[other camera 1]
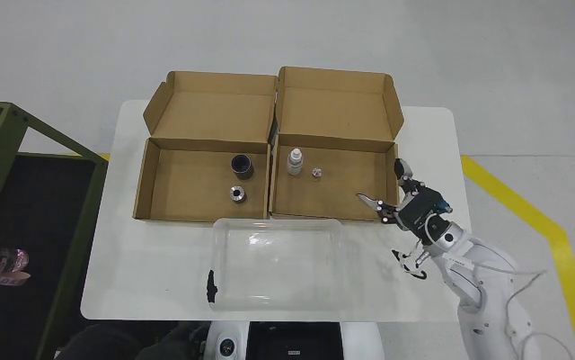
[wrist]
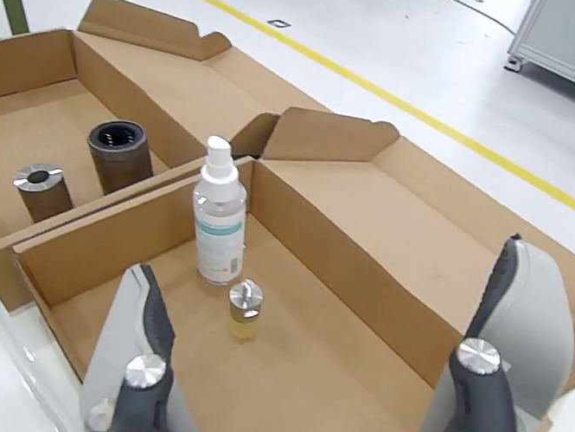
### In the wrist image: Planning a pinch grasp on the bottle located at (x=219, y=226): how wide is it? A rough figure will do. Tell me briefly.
Somewhere near 39 mm.

